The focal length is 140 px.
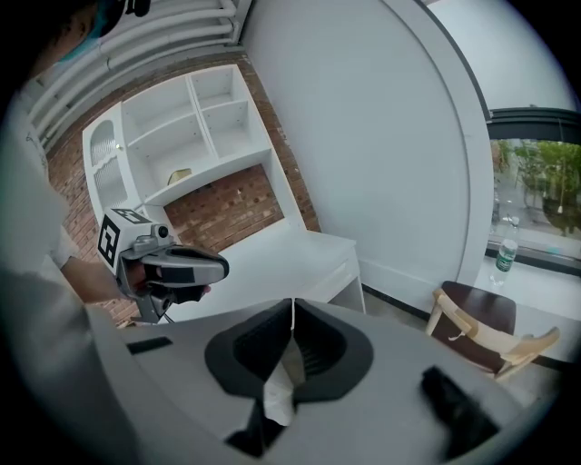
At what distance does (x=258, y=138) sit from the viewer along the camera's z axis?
2.269 feet

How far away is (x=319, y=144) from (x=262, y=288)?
0.890m

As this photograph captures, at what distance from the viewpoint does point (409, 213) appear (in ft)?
1.738

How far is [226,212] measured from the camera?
89.6 centimetres

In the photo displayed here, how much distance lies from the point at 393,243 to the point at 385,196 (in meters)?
0.276

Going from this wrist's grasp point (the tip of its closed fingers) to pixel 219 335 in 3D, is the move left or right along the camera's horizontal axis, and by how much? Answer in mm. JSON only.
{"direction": "left", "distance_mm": 28}

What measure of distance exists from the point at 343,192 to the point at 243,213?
2.310 ft

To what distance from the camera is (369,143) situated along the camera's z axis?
1.749 feet

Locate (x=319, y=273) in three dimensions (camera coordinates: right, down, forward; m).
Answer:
(0.086, 0.139, 0.442)

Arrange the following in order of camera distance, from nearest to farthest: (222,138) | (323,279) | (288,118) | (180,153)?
(323,279), (180,153), (222,138), (288,118)

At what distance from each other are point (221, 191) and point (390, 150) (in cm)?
100.6

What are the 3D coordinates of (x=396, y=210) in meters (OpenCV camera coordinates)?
(0.513, -0.110, 0.586)

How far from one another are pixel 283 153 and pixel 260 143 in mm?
368

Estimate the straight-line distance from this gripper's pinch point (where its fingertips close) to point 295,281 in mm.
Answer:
348

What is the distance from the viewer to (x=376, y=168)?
22.73 inches

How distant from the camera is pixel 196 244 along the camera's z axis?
82.5 centimetres

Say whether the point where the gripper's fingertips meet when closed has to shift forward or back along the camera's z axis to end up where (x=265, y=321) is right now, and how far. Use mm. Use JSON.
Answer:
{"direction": "back", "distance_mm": 36}

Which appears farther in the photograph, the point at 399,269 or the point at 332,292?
the point at 399,269

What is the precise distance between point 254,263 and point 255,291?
22.7 centimetres

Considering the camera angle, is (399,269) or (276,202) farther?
(276,202)

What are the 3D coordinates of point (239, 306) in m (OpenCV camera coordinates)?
(-0.181, 0.248, 0.407)

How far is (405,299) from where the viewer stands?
2.315ft

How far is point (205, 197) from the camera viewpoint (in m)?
0.818

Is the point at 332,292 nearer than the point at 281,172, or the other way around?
the point at 332,292

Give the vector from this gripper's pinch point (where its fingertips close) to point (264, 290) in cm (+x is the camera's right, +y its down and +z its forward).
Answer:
(-9.3, 14.8, 34.3)

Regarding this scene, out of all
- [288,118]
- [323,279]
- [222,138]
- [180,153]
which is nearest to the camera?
[323,279]

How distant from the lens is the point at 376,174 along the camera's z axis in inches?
23.40
